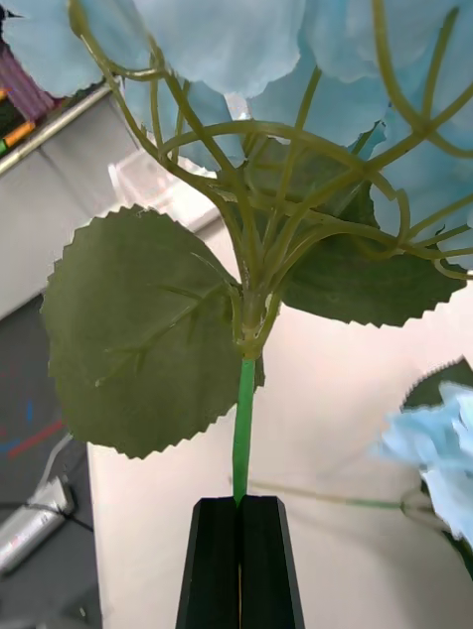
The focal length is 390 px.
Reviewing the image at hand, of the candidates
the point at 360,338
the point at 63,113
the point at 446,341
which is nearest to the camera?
the point at 446,341

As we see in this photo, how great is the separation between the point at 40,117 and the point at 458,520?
2.03m

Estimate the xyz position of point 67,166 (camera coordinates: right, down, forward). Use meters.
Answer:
(-0.946, -0.830, 2.154)

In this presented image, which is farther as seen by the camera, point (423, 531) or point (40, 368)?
point (40, 368)

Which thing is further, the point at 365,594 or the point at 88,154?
the point at 88,154

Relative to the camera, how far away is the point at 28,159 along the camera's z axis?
6.760 feet

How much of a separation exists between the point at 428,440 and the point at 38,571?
60.79 inches

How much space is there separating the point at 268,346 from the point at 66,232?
2.27 m

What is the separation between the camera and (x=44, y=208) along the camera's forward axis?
2.26 m

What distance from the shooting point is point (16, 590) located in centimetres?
128.3

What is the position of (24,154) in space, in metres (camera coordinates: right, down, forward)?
(-0.939, -0.711, 1.700)

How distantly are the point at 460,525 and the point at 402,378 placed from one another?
0.671 feet

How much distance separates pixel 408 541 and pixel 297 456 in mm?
117

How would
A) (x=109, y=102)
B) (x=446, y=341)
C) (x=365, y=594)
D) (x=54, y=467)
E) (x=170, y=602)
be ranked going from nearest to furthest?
(x=365, y=594) < (x=170, y=602) < (x=446, y=341) < (x=54, y=467) < (x=109, y=102)

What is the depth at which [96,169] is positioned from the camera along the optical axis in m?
2.23

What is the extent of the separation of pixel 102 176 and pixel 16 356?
117.0cm

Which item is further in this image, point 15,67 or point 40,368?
point 40,368

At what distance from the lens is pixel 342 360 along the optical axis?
43.5cm

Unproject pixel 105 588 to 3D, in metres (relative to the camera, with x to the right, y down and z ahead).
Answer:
(-0.131, 0.276, 0.385)

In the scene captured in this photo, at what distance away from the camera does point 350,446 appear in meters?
0.37

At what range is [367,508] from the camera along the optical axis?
0.33 m

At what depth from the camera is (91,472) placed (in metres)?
0.49

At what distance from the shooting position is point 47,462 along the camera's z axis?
1617 millimetres
